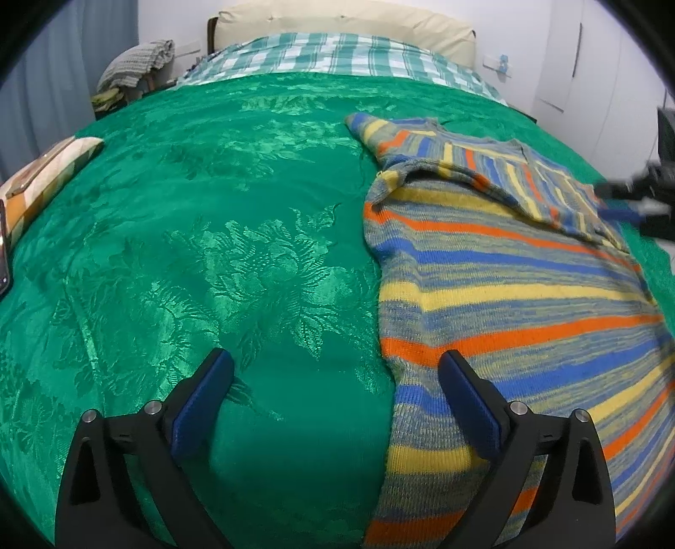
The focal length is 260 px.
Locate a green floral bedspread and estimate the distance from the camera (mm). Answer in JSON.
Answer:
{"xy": [210, 253], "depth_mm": 129}

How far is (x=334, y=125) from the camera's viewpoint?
0.26 meters

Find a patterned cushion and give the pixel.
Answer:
[46,168]

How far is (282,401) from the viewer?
8.7 cm

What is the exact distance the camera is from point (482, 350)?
0.320 feet

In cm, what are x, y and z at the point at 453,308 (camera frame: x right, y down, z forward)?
(5.5, 1.3, 11.1)

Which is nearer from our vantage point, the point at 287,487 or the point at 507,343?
the point at 287,487

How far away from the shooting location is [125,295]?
0.353 ft

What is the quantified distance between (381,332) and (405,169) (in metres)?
0.12

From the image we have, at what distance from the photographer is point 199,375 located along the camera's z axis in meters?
0.08

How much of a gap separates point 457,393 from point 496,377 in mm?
24

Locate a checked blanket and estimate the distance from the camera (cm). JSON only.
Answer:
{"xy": [337, 57], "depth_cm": 89.9}

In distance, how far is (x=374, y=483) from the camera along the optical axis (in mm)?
69

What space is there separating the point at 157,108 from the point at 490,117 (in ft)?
2.56

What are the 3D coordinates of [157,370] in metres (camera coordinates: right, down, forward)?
(-0.076, 0.038, 0.088)

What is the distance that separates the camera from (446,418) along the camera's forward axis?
8.3cm

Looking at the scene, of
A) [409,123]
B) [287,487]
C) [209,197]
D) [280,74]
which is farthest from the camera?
[280,74]

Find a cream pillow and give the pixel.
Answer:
[337,23]

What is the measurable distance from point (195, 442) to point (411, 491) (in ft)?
0.24

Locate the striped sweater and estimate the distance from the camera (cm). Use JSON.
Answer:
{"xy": [506, 304], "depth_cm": 11.3}

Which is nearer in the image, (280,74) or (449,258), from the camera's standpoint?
(449,258)

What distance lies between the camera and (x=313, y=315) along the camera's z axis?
0.363 feet
